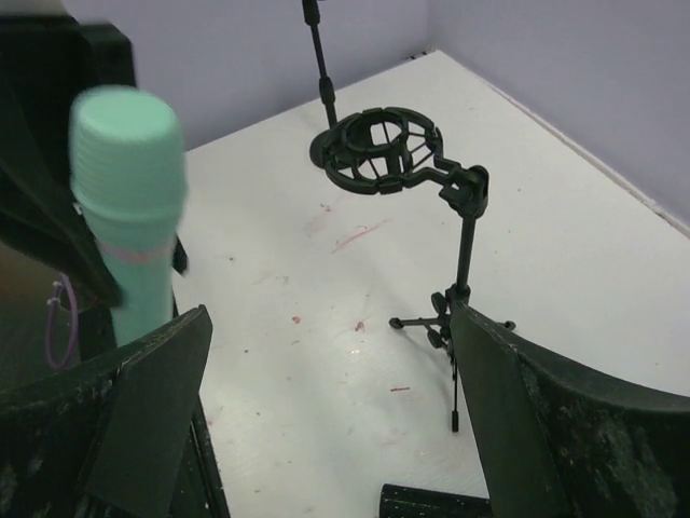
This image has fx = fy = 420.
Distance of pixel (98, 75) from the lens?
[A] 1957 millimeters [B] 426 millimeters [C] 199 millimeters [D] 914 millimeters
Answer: C
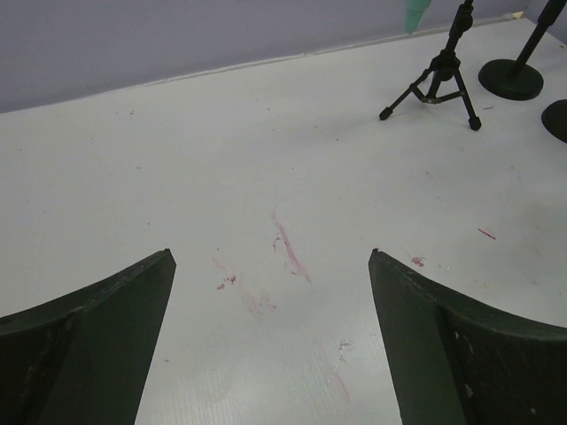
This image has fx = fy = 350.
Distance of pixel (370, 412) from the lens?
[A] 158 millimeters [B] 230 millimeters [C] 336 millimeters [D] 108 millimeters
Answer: C
